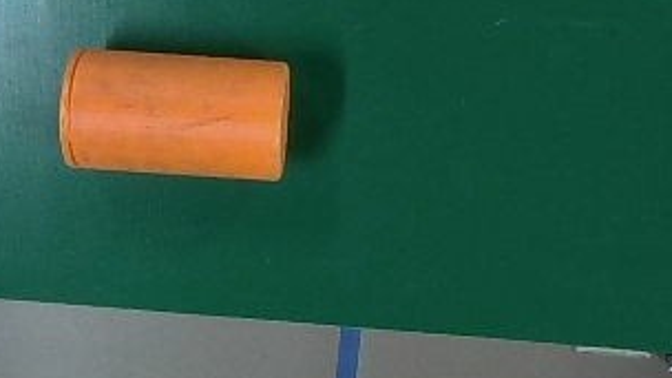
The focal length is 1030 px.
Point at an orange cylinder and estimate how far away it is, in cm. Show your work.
Pixel: (164, 113)
Opposite edges: (60, 107), (285, 121)
Size in the image = √((285 - 60)² + (121 - 107)²) = 225 px
Real size ≈ 8.3 cm
Distance from the camera = focal length · real size / size in the image = 1030 · 8.3 / 225 = 38.0 cm
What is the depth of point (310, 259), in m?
0.42
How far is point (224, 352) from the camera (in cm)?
49.8
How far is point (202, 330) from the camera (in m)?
0.50
